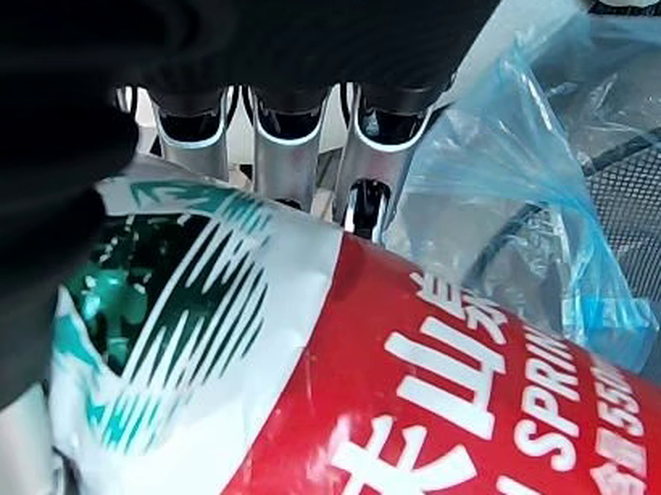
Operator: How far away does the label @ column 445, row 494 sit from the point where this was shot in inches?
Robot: It's about 2.9 inches away.
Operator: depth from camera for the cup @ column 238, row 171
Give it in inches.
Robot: I can't find the cup in this picture.
